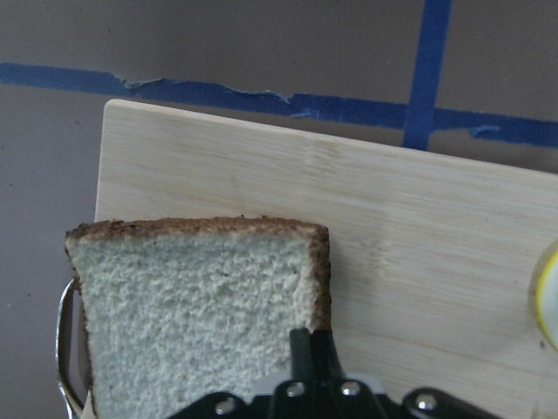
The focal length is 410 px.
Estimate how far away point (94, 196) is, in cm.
19.8
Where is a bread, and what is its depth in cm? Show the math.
Position in the image: (194, 303)
Opposite edges: (86, 322), (330, 309)
Size in the image = sqrt((330 - 86)**2 + (322 - 309)**2) = 244 px
True size ~ 10.4 cm
Distance = focal length * true size / size in the image = 410 * 10.4 / 244 = 17.5 cm
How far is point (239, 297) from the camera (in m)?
0.160
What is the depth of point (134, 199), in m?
0.178
